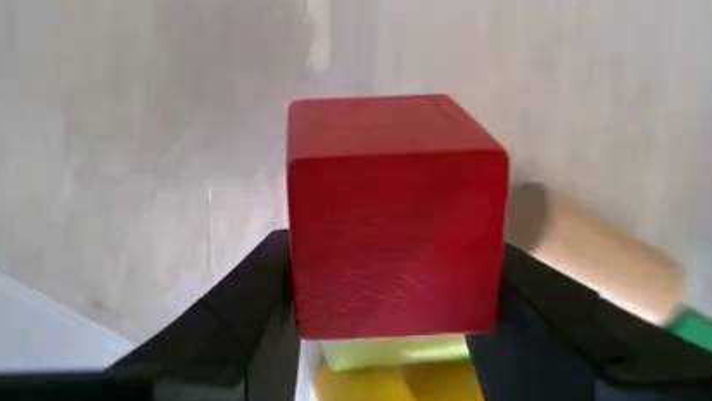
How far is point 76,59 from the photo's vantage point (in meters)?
0.159

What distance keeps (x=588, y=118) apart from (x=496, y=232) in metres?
0.143

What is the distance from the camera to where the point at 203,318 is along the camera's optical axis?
0.230 ft

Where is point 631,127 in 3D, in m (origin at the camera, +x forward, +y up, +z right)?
(0.211, 0.027, 0.100)

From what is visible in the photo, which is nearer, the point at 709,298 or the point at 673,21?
the point at 673,21

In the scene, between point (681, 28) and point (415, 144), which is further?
point (681, 28)

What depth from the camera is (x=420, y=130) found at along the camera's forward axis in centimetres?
8.7

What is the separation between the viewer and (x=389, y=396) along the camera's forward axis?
0.584 feet

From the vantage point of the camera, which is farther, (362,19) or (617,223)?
(617,223)

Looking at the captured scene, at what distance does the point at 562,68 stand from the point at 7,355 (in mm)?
209

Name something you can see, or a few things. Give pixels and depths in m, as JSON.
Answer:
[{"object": "red cube", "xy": [396, 218], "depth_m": 0.079}]

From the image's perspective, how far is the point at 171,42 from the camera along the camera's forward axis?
164mm

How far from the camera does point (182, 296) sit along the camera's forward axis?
0.610ft

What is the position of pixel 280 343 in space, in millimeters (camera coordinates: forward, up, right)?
(80, -20, -11)

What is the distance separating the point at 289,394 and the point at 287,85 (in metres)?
0.109

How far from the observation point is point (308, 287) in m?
0.082

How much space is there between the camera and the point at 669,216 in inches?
8.86

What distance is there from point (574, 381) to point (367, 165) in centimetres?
3.5
